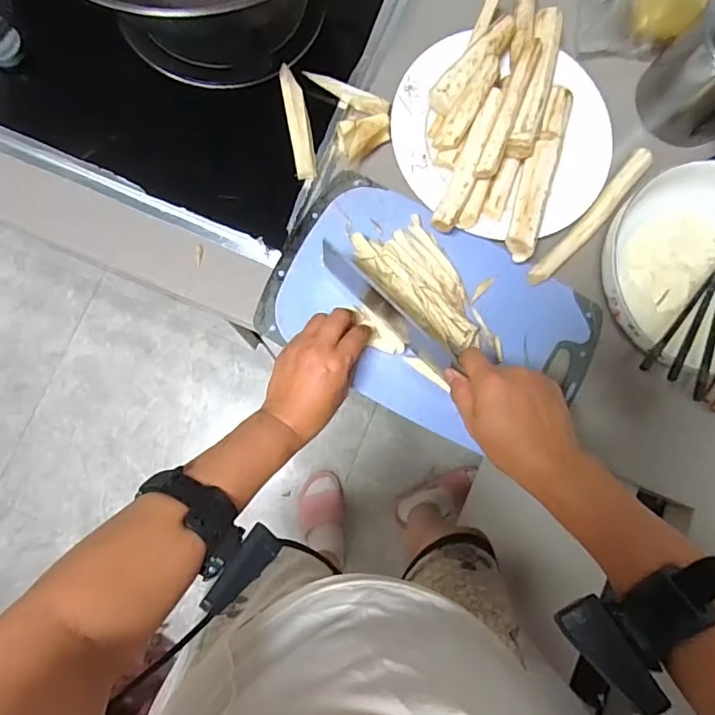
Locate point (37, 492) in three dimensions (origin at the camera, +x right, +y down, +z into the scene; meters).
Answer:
(-0.782, 0.330, 1.206)

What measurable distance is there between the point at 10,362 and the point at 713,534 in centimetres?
145.7

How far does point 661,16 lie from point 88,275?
1268mm

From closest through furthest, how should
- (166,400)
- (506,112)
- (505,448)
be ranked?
(505,448) → (506,112) → (166,400)

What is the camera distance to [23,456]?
122.1 cm

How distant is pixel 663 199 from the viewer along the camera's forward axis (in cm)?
52.0

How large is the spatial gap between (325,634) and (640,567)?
0.726ft

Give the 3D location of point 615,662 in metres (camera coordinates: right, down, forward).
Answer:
(0.164, 0.193, 0.313)

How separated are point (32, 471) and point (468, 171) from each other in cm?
125.8

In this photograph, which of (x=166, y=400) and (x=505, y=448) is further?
(x=166, y=400)

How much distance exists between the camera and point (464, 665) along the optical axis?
339 millimetres

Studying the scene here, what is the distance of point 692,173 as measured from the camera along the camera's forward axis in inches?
20.07

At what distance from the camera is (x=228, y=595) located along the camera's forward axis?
36.7 cm

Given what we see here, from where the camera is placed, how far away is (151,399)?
4.128ft

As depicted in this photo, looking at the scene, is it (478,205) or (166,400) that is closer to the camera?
(478,205)

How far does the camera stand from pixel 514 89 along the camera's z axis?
50.3 cm

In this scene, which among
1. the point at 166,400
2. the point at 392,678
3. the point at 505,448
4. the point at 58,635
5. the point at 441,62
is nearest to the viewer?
the point at 58,635

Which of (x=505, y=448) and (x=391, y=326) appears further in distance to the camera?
(x=391, y=326)

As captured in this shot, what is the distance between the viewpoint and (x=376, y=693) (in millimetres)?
289

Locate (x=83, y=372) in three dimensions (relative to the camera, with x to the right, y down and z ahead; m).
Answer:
(-0.690, 0.038, 1.244)

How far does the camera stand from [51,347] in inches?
48.59

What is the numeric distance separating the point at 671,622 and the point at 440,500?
0.974 meters

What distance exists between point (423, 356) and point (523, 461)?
16.8 cm
